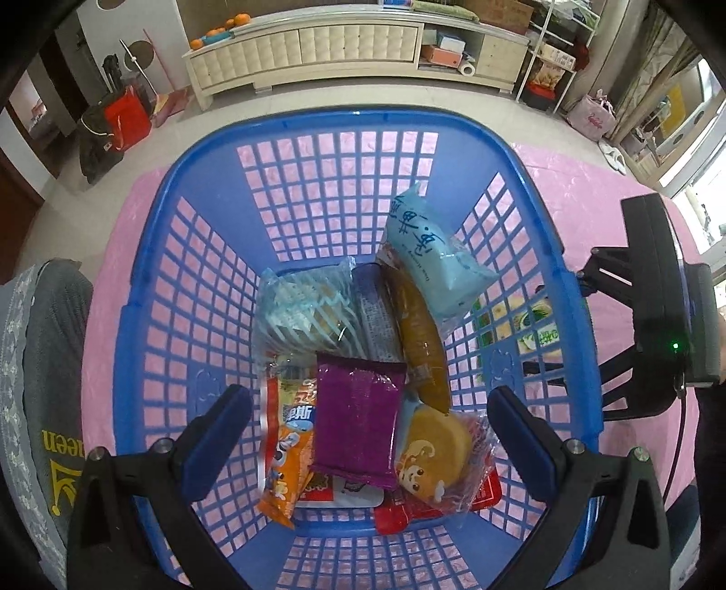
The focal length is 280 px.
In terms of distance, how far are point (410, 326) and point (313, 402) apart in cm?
7.1

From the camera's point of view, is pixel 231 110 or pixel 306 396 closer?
pixel 306 396

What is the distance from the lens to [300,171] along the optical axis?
0.139m

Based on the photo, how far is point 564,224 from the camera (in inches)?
9.65

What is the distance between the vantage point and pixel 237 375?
0.504 ft

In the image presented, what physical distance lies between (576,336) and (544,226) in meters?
0.045

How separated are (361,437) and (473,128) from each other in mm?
172

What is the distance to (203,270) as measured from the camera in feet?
0.425

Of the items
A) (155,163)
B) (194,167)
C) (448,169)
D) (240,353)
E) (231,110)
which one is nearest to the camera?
(194,167)

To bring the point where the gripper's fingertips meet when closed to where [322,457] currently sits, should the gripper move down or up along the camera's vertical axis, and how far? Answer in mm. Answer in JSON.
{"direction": "down", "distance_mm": 52}

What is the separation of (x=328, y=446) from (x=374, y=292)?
0.308ft

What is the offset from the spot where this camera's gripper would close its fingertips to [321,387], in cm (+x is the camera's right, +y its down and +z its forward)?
(-2.6, 1.2, 2.0)

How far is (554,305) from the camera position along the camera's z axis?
8.7cm

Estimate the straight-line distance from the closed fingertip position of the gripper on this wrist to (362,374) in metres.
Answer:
0.016

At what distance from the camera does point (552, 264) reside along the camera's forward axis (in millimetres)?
88

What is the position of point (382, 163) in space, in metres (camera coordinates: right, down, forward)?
(0.008, -0.078, 0.139)

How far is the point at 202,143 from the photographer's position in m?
0.105

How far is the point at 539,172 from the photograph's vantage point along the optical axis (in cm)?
27.1

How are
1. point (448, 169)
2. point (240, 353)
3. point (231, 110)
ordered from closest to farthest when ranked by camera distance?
point (448, 169) → point (240, 353) → point (231, 110)

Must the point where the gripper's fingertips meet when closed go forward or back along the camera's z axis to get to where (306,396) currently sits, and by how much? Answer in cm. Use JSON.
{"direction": "forward", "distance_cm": 2.5}

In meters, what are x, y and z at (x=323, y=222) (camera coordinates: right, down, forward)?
(-0.030, -0.055, 0.179)

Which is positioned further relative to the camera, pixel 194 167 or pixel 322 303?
pixel 322 303

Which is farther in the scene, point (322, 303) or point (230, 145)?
point (322, 303)

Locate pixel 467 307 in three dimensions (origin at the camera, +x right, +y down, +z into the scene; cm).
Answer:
(5.1, 0.2, 13.6)

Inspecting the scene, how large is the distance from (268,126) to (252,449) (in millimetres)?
185

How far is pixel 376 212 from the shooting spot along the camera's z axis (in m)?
0.174

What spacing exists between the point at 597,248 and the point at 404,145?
0.175 metres
